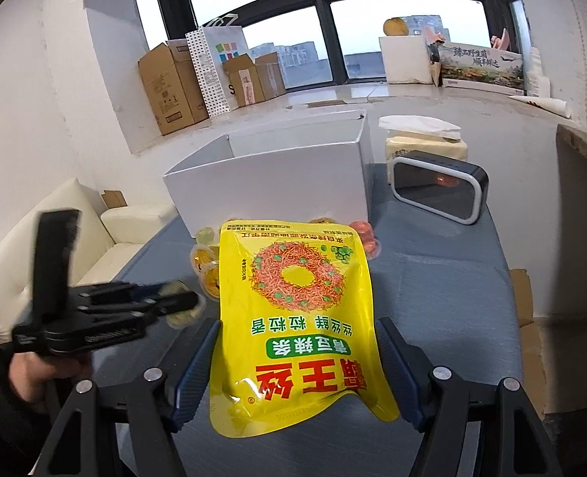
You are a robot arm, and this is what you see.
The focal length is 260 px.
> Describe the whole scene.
A black gripper is at a grey-blue table, with a bright yellow snack bag between its jaws. Behind the bag are a white box, a tissue pack and a dark case with a light rim. Further back, cardboard boxes and other items sit on a ledge by the windows.
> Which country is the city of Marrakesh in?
Morocco
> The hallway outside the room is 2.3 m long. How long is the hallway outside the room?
The hallway outside the room is 2.3 m long.
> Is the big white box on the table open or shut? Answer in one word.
Open
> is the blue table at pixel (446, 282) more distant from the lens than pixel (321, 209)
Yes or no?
No
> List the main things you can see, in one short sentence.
There is a yellow snack bag, a white box, a dark case with a light rim, a tissue pack, a table, some cardboard boxes and a black gripper.
